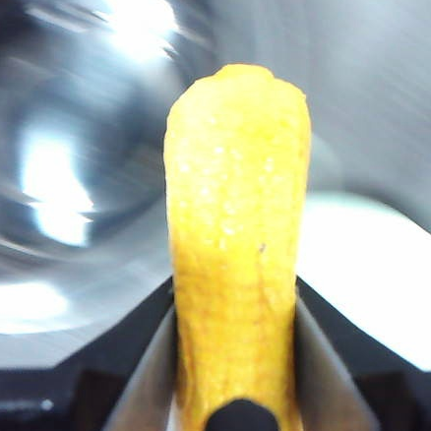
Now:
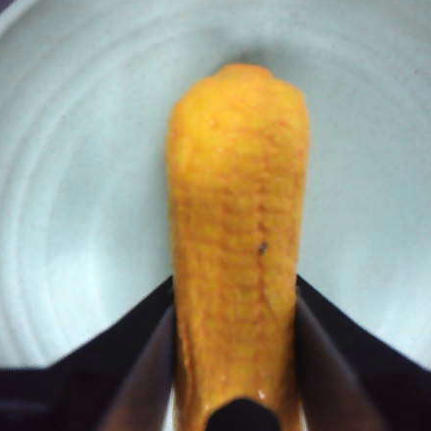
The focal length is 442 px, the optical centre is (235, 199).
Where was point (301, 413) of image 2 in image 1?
moved
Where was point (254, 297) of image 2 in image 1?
moved
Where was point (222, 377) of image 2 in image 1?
moved
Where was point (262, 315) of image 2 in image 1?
moved
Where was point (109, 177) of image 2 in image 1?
hidden
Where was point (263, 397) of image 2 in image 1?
moved
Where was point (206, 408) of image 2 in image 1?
moved
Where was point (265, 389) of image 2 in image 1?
moved
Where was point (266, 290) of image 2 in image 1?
moved
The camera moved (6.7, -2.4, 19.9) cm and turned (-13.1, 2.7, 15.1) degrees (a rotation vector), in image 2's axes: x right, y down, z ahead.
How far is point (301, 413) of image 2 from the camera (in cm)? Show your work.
In image 1: it moved, so can't triangulate
Estimated depth ≈ 10.9 cm
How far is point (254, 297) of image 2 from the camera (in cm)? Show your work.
In image 1: it moved, so can't triangulate
Estimated depth ≈ 10.0 cm
